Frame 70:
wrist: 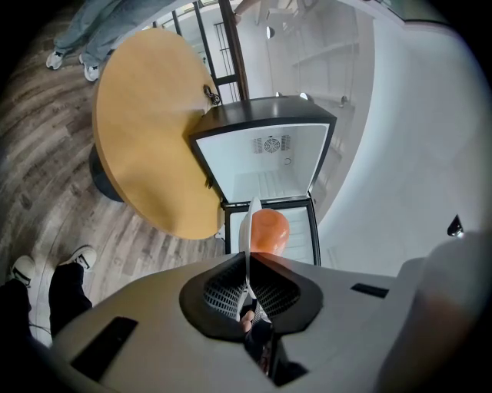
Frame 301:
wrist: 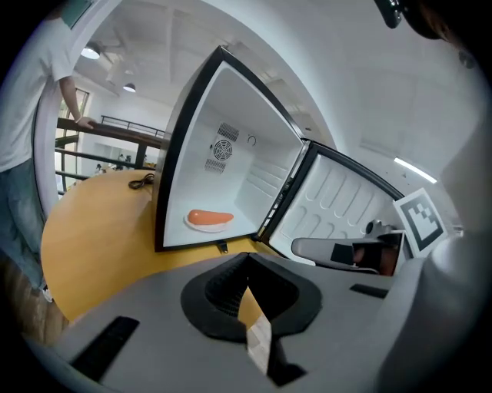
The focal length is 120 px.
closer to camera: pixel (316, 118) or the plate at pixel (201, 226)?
the plate at pixel (201, 226)

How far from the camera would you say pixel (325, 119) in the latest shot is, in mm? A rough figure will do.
~1478 mm

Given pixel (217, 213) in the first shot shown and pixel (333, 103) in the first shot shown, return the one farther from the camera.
pixel (333, 103) in the first shot shown

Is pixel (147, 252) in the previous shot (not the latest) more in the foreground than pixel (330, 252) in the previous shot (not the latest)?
yes

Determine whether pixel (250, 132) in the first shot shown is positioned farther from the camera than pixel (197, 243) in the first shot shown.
no

